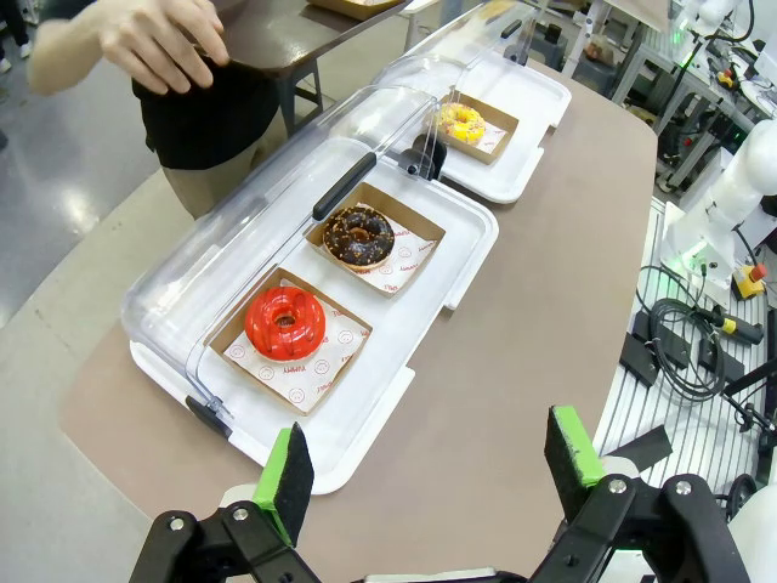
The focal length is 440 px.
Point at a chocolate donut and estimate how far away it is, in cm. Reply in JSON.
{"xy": [357, 233], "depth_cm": 56.8}
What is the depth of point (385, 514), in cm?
43.3
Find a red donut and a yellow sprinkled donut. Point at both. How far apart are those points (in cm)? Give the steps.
Red donut: at (284, 318), depth ~ 50.0 cm
Yellow sprinkled donut: at (463, 122), depth ~ 71.7 cm
Offset in the image plane ~ 41.4 cm
Depth offset = 71.7 - 50.0 = 21.7 cm
Total distance = sqrt(offset in the image plane**2 + depth offset**2) = sqrt(41.4**2 + 21.7**2) = 46.7 cm
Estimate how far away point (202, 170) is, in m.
0.808
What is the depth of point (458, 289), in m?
0.553
